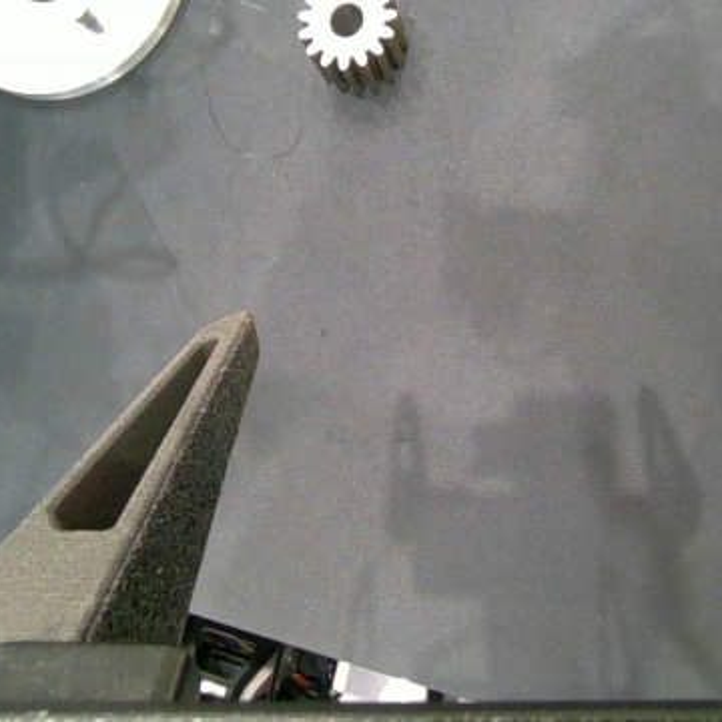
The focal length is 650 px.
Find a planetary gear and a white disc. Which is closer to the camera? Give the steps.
Planetary gear: at (355, 33), depth ~ 27.6 cm
White disc: at (47, 49), depth ~ 30.4 cm
Compare the depths: 27.6 < 30.4
Closer: planetary gear
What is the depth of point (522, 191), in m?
0.28
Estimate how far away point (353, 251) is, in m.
0.29
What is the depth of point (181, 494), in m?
0.09
